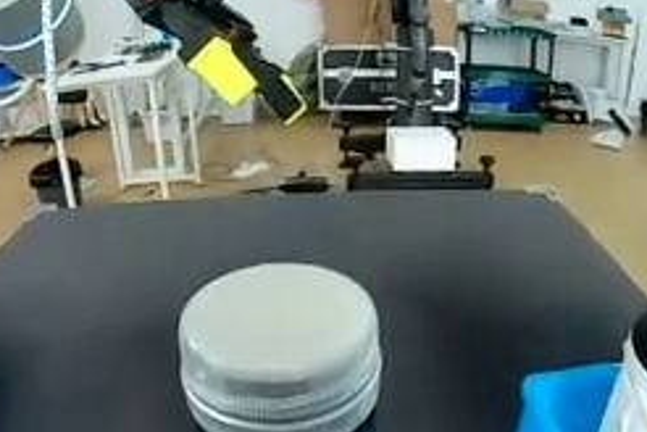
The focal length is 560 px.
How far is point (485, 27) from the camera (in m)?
3.542
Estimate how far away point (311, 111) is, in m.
3.863
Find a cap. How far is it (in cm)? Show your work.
Position in the image: (282, 359)
Edge pixels: (182, 359), (380, 359)
Size in the image = 380 - 182 = 198 px
Real size ≈ 3.7 cm
Depth = focal length × real size / size in the image = 560 × 3.7 / 198 = 10.5 cm
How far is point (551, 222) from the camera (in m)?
0.606
